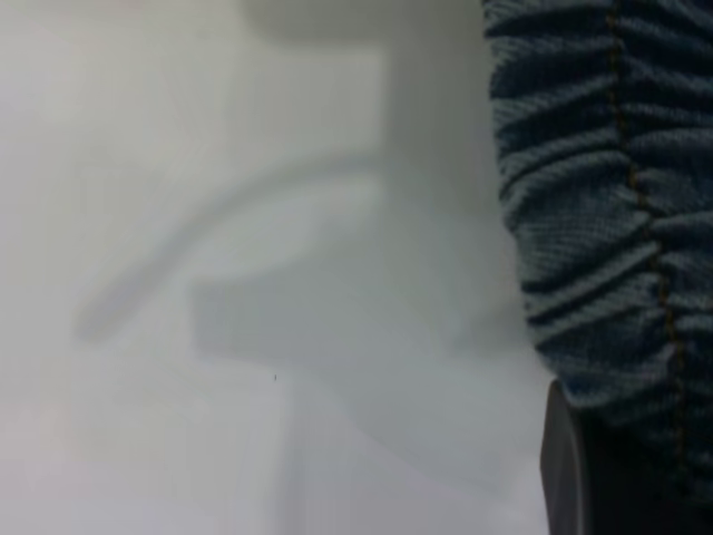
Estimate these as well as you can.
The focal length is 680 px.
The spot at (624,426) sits 11.1 cm from the camera.
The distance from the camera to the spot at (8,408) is 24.2 cm.
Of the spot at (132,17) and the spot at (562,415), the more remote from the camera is the spot at (132,17).
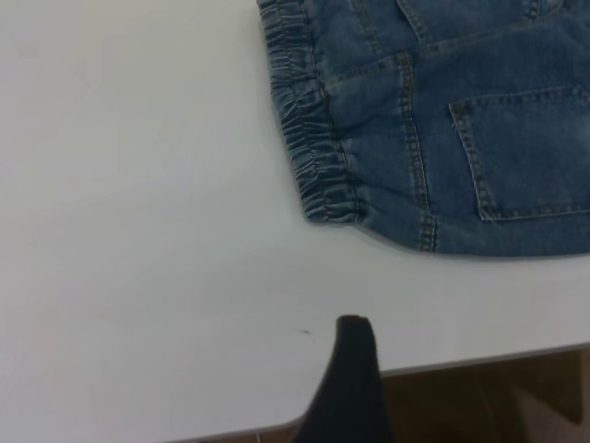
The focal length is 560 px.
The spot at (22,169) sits 68.5 cm from the camera.
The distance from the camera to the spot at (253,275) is 61.1 cm.
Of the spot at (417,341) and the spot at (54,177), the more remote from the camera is the spot at (54,177).
